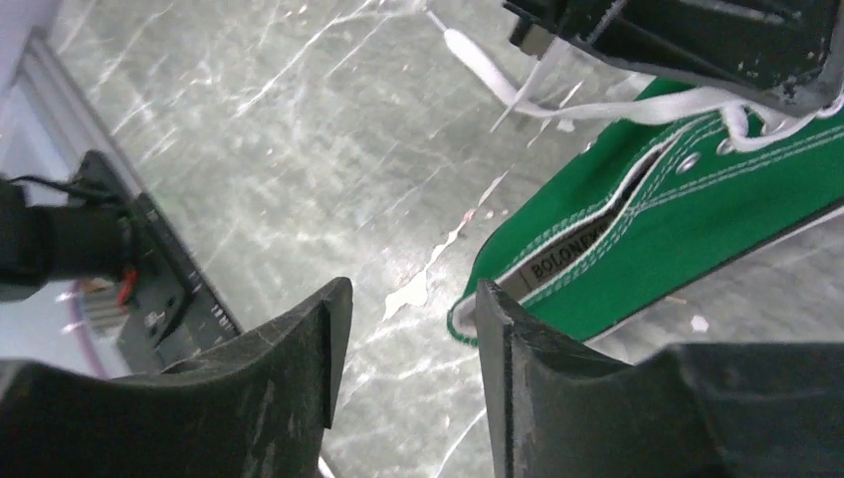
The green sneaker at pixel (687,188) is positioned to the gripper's right.
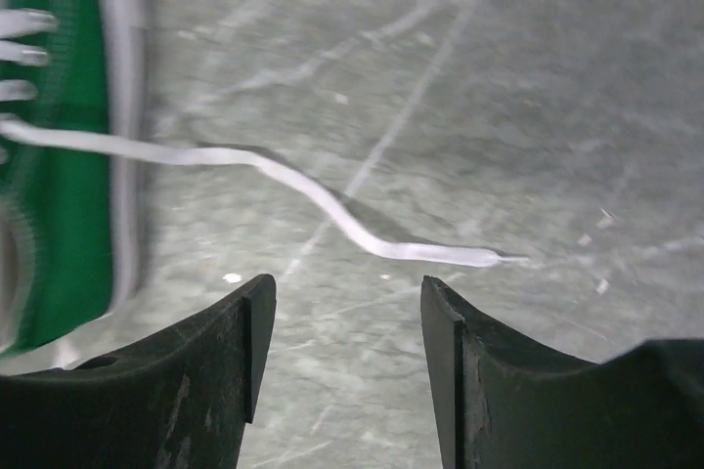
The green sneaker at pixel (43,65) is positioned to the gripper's left.
